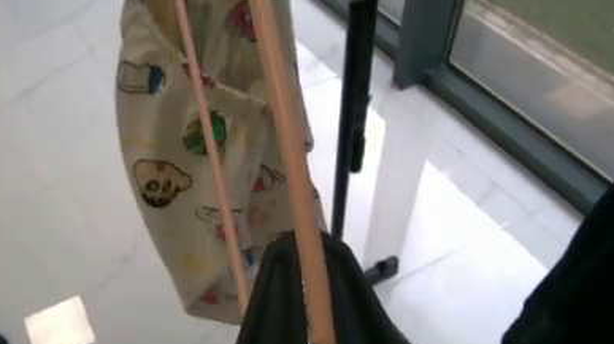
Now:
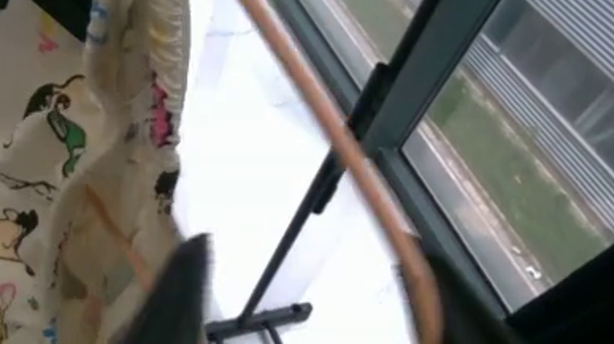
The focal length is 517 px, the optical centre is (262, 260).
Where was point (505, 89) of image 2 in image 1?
out of view
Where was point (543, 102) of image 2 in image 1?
out of view
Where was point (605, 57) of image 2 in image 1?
out of view
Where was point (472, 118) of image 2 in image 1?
out of view
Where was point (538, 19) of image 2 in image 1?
out of view
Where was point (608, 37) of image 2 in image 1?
out of view
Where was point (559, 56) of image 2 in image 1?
out of view
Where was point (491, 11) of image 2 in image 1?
out of view
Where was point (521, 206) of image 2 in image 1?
out of view
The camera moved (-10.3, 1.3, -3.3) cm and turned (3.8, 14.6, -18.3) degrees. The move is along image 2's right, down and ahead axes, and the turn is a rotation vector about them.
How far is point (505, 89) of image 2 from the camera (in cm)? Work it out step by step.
In image 1: out of view, so can't triangulate
Depth by eye ≈ 154.2 cm
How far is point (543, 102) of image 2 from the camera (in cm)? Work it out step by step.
In image 1: out of view, so can't triangulate
Depth by eye ≈ 144.1 cm
